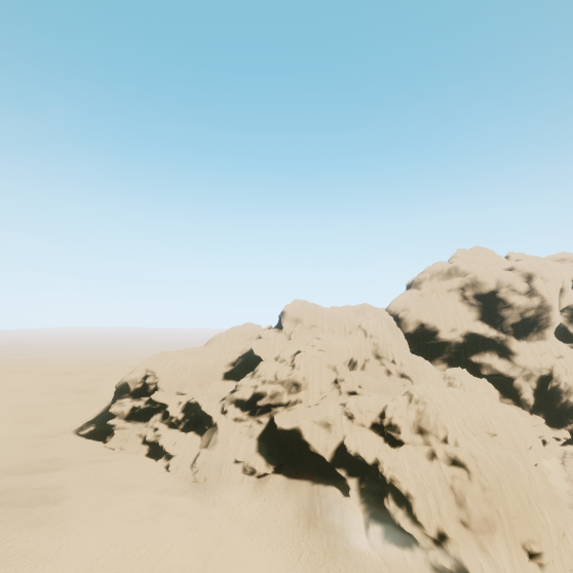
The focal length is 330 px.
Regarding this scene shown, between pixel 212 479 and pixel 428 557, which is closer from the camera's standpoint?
pixel 428 557

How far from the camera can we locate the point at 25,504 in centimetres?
3483

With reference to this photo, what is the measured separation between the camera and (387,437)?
41642 mm

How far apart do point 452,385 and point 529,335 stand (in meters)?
25.5

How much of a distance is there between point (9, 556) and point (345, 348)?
45923mm

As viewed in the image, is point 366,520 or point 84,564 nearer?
point 84,564

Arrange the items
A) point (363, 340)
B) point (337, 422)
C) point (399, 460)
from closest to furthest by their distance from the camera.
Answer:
point (399, 460) < point (337, 422) < point (363, 340)

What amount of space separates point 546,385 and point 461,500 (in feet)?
169

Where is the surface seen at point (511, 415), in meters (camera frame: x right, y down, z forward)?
(37.79, 21.78, 54.65)

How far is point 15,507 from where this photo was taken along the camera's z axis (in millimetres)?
34015

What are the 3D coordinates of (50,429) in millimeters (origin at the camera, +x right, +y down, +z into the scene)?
(-51044, 31385, 74207)

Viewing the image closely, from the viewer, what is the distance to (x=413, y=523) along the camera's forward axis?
102ft

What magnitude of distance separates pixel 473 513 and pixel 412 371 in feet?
99.9

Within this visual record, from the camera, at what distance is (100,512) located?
33.5 metres

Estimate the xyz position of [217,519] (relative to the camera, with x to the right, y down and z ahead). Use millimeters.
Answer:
(-7358, 25118, 36492)

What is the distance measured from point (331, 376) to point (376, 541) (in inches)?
1019

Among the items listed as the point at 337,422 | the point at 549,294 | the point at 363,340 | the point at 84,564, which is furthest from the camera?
the point at 549,294

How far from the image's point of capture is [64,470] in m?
48.3

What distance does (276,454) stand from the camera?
161ft

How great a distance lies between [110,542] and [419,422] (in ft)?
109

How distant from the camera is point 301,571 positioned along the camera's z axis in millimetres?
29946

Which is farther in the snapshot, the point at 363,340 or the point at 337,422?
the point at 363,340

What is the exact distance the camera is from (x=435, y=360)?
77607mm
